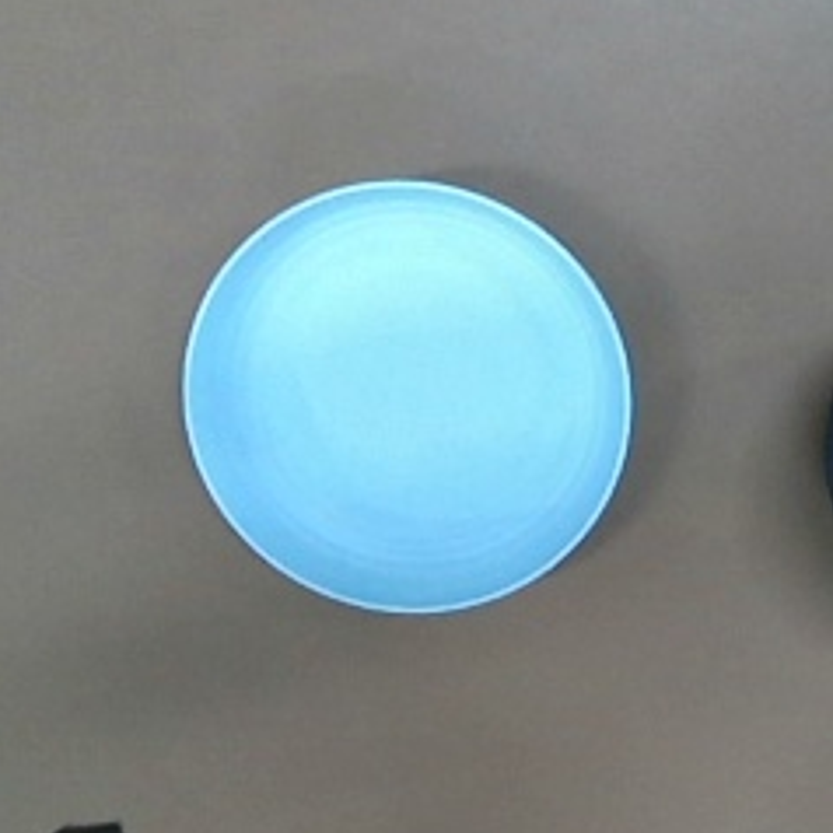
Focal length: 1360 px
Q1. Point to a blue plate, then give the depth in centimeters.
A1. (407, 397), 62.3 centimeters

